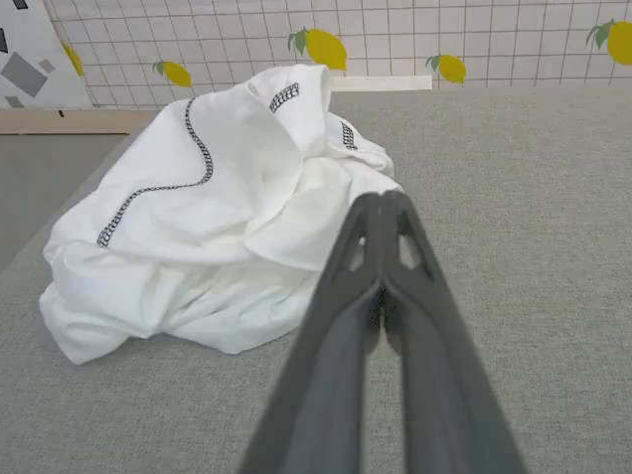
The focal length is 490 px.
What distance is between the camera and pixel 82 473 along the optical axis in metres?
0.243

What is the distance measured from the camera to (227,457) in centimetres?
23.4

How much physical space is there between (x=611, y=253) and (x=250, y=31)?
2.789ft

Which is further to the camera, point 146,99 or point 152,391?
point 146,99

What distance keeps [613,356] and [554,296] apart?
40mm

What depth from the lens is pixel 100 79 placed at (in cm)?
108.7

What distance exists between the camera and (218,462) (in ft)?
0.767

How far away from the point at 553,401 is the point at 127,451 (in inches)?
7.76

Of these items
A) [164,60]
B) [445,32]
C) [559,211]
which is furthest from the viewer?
[164,60]

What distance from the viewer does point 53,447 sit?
255mm

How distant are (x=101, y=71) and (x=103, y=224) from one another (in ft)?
3.096

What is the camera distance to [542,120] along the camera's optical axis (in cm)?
37.8

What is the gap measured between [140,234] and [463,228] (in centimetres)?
18.6

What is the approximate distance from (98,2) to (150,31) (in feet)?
0.361

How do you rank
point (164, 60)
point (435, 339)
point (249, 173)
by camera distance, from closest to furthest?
point (435, 339) → point (249, 173) → point (164, 60)

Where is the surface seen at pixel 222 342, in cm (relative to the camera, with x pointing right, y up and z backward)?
(-4.7, -5.3, -26.4)

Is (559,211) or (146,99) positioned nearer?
(559,211)

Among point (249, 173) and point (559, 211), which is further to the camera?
point (559, 211)

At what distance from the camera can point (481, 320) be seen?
25.2cm

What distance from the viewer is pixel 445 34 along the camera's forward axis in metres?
0.865

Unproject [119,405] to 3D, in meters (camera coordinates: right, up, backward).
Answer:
(-0.097, -0.083, -0.262)

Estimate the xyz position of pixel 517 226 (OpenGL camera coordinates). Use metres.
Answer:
(0.125, 0.007, -0.291)

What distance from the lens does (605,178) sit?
0.309 metres
